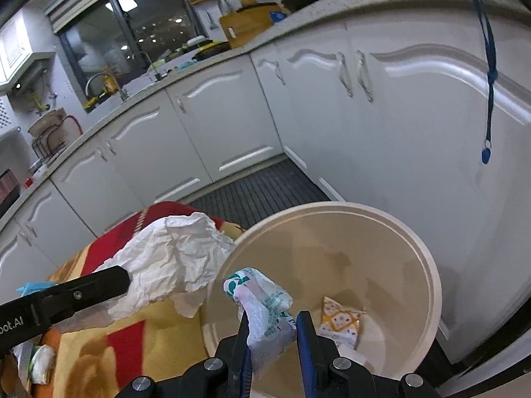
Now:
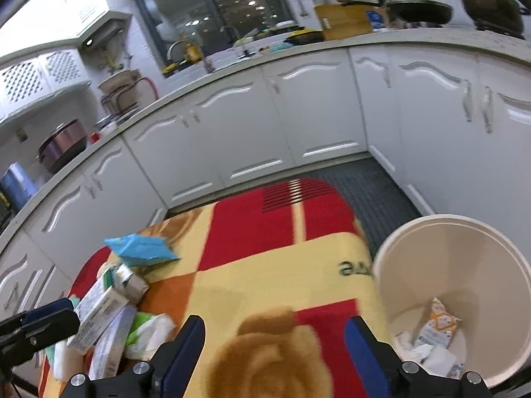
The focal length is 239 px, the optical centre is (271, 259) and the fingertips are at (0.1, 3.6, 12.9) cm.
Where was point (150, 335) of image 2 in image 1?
[37, 363]
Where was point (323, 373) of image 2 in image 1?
[114, 386]
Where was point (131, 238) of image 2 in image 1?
[26, 286]
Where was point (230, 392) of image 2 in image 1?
out of view
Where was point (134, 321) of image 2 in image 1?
[31, 353]
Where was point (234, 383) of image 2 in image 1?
[76, 396]
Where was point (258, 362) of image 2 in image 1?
[86, 378]
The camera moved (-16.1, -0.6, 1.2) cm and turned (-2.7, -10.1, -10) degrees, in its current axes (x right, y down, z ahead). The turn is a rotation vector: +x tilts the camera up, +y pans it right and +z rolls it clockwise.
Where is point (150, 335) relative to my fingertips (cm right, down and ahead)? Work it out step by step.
Same point in image 1: (37, 363)
Lens distortion: too large to triangulate
Estimated depth: about 21.8 cm
Right of the camera: about -12.7 cm
Down from the camera: about 8.0 cm
From the fingertips = (right, down, depth) - fingertips = (-12.7, 8.0, 21.8) - (0.1, 3.6, 12.9) = (-12.8, 4.4, 8.9) cm
Between the fingers? no
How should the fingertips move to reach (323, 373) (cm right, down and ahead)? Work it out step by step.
Same point in image 1: (114, 386)
Lens distortion: too large to triangulate
Estimated depth: about 16.5 cm
Right of the camera: about 4.0 cm
Down from the camera: about 8.8 cm
From the fingertips = (right, down, depth) - fingertips = (4.0, 8.8, 16.5) - (0.1, 3.6, 12.9) = (3.9, 5.2, 3.6) cm
Between the fingers? no
